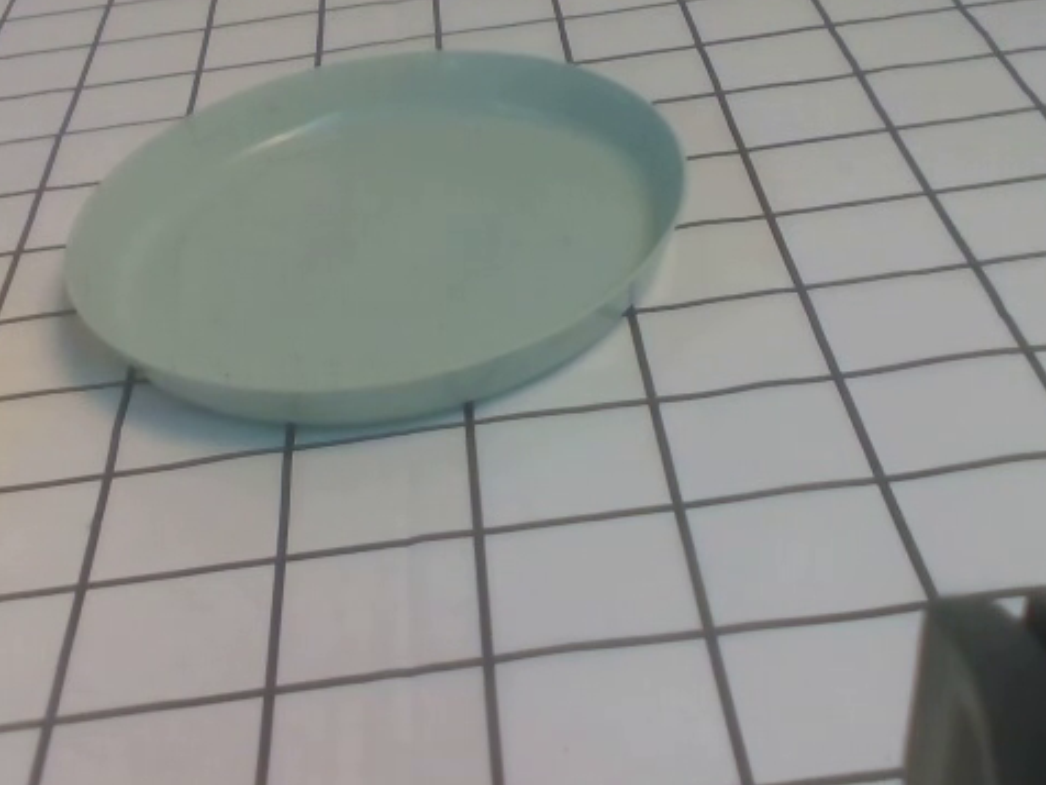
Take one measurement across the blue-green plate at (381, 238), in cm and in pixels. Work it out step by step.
Physical span ≈ 18.2 cm
Edges: (69, 284), (680, 196)
Span in pixels = √((680 − 69)² + (284 − 196)²) = 617 px
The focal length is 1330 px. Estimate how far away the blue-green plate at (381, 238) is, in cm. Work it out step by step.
Depth = focal length × physical span / span in pixels = 1330 × 18.2 / 617 = 39.2 cm
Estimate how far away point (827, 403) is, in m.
0.344
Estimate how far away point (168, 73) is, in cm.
53.9
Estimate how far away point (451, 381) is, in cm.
34.3
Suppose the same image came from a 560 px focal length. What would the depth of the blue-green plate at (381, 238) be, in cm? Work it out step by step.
Depth = focal length × physical span / span in pixels = 560 × 18.2 / 617 = 16.5 cm
